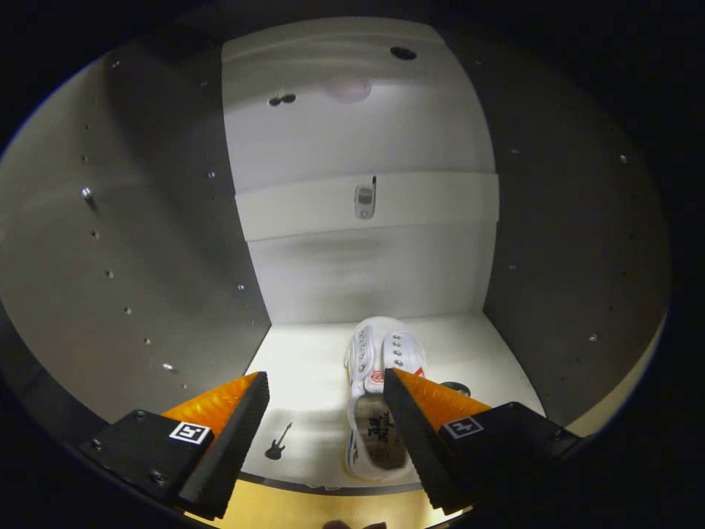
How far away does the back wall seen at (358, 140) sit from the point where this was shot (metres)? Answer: It's about 0.243 m away.
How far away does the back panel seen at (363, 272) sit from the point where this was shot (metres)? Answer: It's about 0.312 m away.
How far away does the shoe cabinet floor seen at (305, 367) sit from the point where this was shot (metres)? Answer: It's about 0.261 m away.
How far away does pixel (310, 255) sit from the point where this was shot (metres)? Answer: It's about 0.303 m away.
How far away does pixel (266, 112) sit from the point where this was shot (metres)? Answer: It's about 0.221 m away.
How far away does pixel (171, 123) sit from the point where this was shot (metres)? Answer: It's about 0.137 m away.
